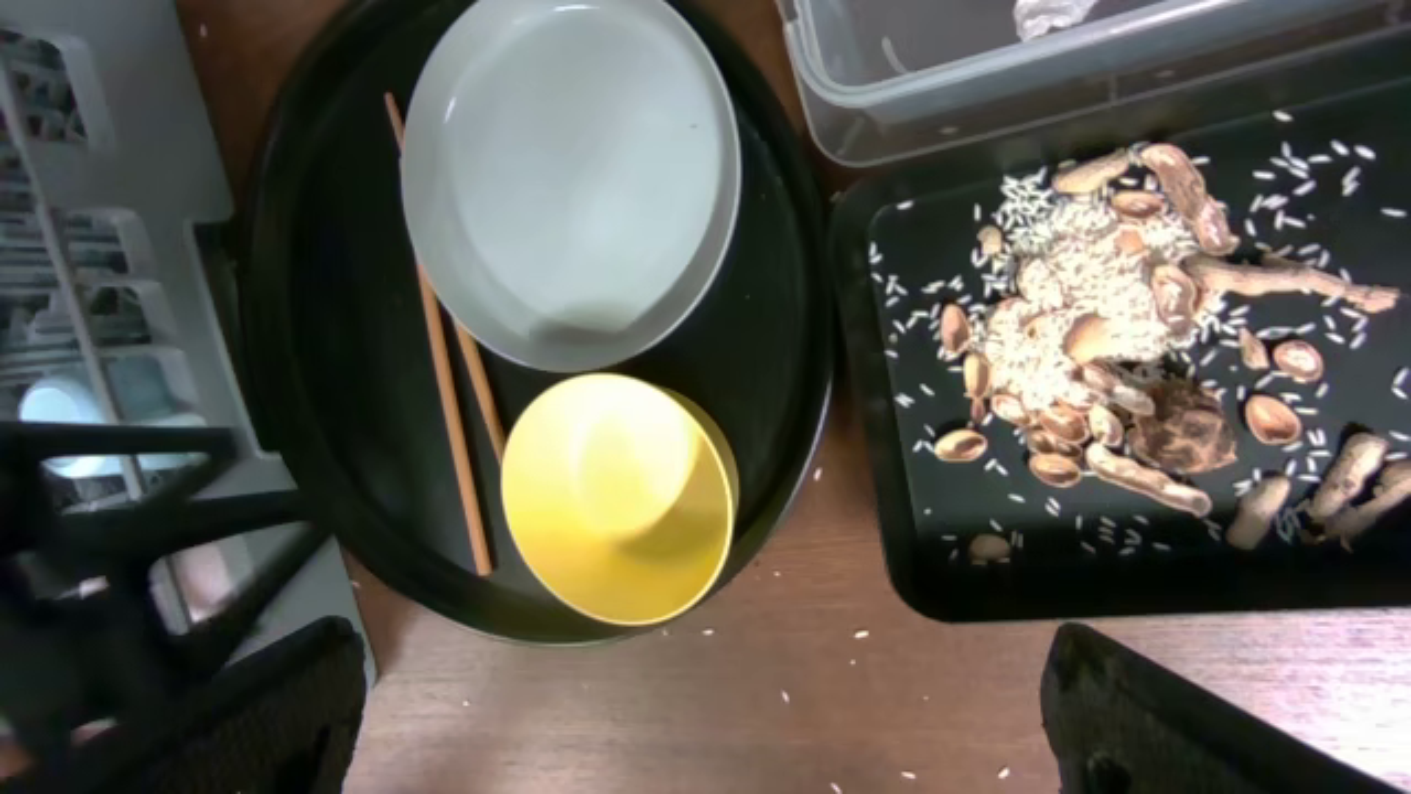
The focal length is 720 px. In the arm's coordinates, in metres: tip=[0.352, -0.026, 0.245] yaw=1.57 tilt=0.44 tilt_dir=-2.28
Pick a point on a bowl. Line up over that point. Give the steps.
Bowl: at (620, 481)
Spot straight below the gripper: (884, 398)
Gap right in the picture ≈ -0.133 m
Gap up in the picture ≈ -0.052 m
Picture right, in the arm's axes = (cos(yaw), sin(yaw)) = (cos(1.57), sin(1.57)) = (0.001, 1.000)
Picture up, in the arm's axes = (-sin(yaw), cos(yaw)) = (-1.000, 0.001)
Move = gap right × picture right + gap up × picture up = -0.133 × (0.001, 1.000) + (-0.052) × (-1.000, 0.001) = (0.052, -0.133) m
Goal = tip + move = (0.352, -0.026) + (0.052, -0.133) = (0.404, -0.159) m
Distance to move = √(0.052² + (-0.133)²) = 0.143 m
Lined up before moving (within 0.02 m)? 0.143 ≥ 0.02, so no
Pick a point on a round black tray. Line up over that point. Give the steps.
Round black tray: at (331, 309)
Spot straight below the gripper: (884, 398)
Gap right in the picture ≈ -0.329 m
Gap up in the picture ≈ 0.035 m
Picture right, in the arm's axes = (cos(yaw), sin(yaw)) = (cos(1.57), sin(1.57)) = (0.001, 1.000)
Picture up, in the arm's axes = (-sin(yaw), cos(yaw)) = (-1.000, 0.001)
Move = gap right × picture right + gap up × picture up = -0.329 × (0.001, 1.000) + 0.035 × (-1.000, 0.001) = (-0.035, -0.329) m
Goal = tip + move = (0.352, -0.026) + (-0.035, -0.329) = (0.317, -0.355) m
Distance to move = √((-0.035)² + (-0.329)²) = 0.331 m
Lined up before moving (within 0.02 m)? 0.331 ≥ 0.02, so no
